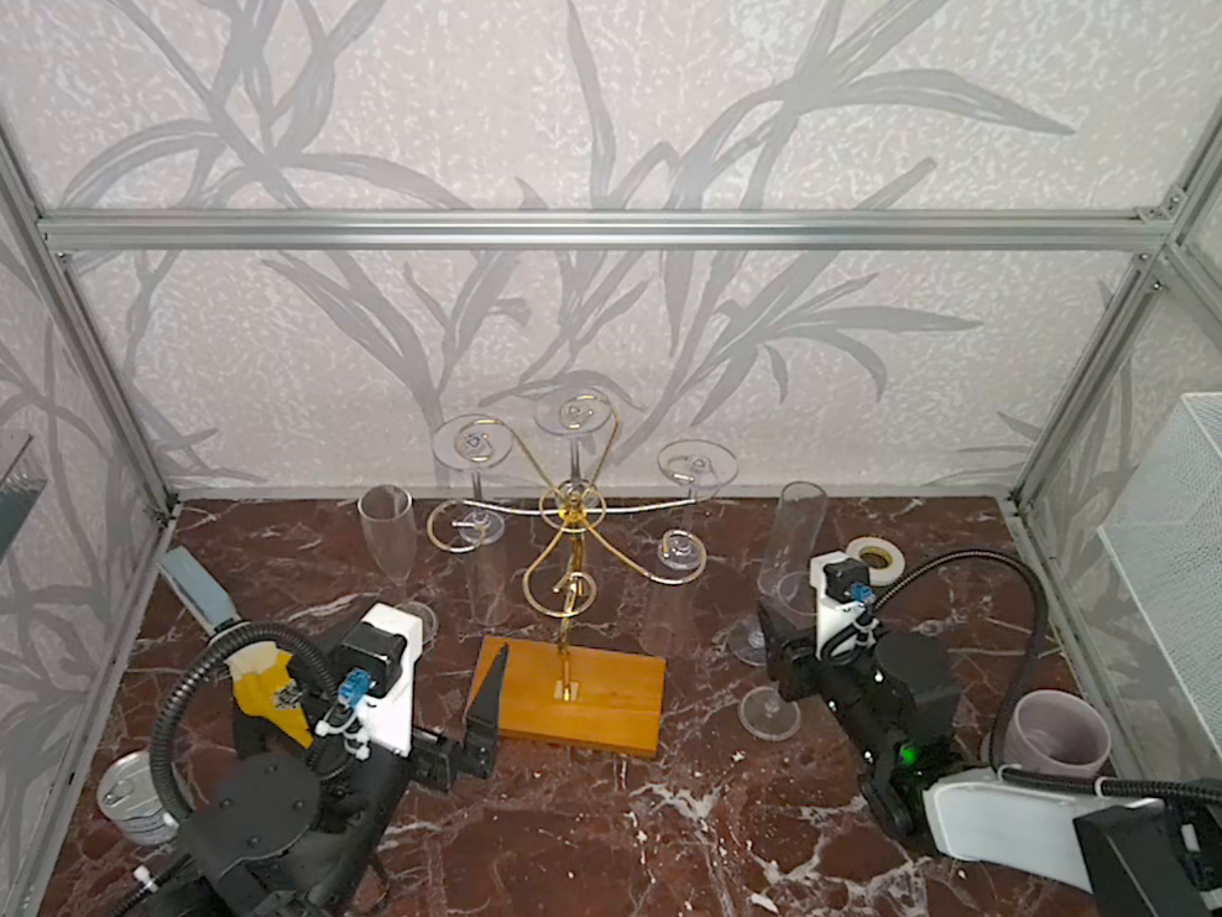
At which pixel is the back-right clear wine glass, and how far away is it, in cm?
(698, 467), 80.2 cm
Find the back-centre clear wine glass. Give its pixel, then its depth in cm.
(581, 416), 82.6 cm
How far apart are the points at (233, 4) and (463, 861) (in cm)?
83.0
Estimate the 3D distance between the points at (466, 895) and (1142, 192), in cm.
100.7
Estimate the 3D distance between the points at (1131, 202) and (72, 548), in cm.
124.9
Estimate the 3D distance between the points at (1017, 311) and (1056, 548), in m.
0.341
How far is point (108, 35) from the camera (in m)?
0.838
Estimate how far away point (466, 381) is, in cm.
114.4
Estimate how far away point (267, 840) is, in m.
0.452
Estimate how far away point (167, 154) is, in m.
0.924
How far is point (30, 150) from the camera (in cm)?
90.8
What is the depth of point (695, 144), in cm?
92.7
